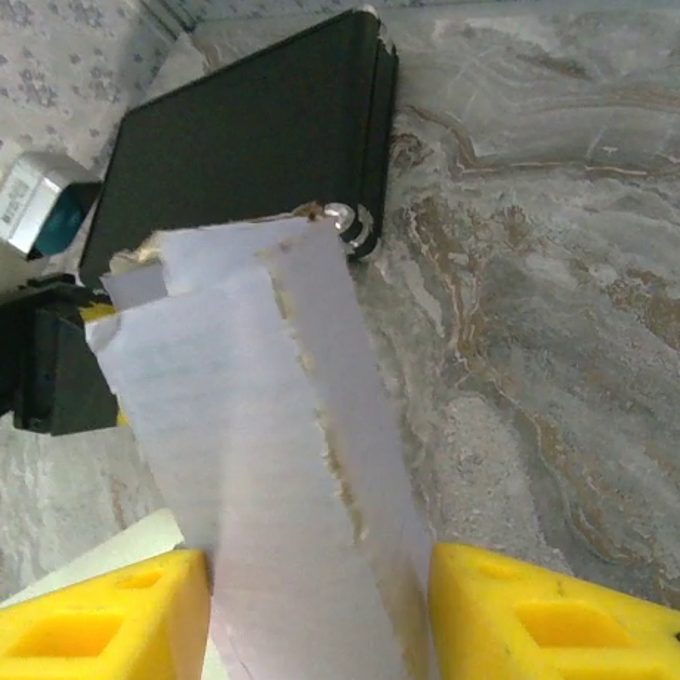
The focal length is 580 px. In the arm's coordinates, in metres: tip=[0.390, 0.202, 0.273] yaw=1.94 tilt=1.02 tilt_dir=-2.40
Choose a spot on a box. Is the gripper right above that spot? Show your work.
Box: pixel (266, 444)
Spot straight below the gripper: (318, 574)
Gap right in the picture: about 0.006 m (measured in the arm's xy plane; from this camera angle, the point appears left of the landing spot)
Gap up in the picture: about 0.015 m
Picture right, in the arm's axes = (cos(yaw), sin(yaw)) = (cos(1.94), sin(1.94)) = (-0.361, 0.933)
Picture up, in the arm's axes = (-sin(yaw), cos(yaw)) = (-0.933, -0.361)
Move = gap right * picture right + gap up * picture up = 0.006 * (-0.361, 0.933) + 0.015 * (-0.933, -0.361) = (-0.016, 0.000) m
New position = tip + move = (0.390, 0.202) + (-0.016, 0.000) = (0.374, 0.202) m
Length of the move = sqrt((-0.016)^2 + 0.000^2) = 0.016 m
Lined up (within 0.02 m)? 0.016 < 0.02, so yes
